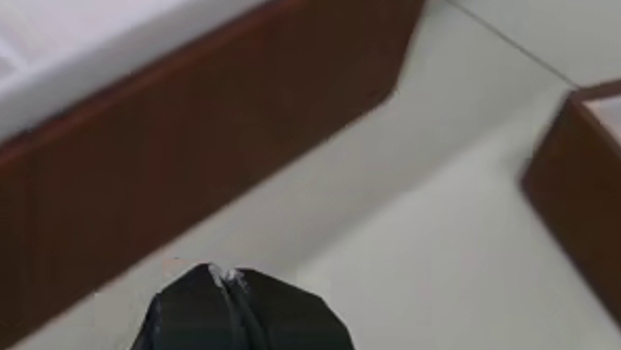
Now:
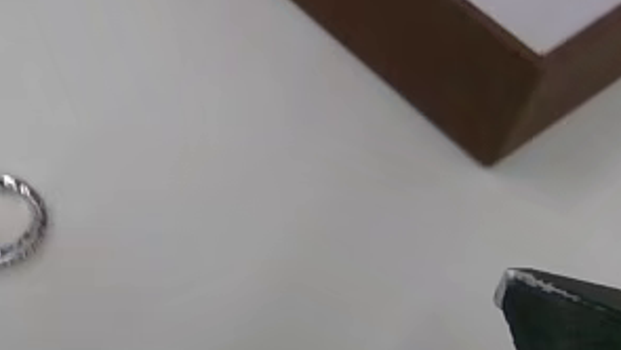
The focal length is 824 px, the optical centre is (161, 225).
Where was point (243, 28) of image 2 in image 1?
out of view
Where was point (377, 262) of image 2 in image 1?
out of view
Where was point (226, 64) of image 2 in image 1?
out of view
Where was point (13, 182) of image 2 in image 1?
out of view
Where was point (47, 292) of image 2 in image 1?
out of view
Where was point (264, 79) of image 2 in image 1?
out of view
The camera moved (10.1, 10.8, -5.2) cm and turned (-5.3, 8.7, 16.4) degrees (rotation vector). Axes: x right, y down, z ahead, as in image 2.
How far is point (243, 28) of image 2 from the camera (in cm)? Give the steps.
Same point in image 1: out of view, so can't triangulate
Depth ≈ 17.9 cm
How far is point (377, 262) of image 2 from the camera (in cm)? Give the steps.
Same point in image 1: out of view, so can't triangulate
Depth ≈ 14.6 cm
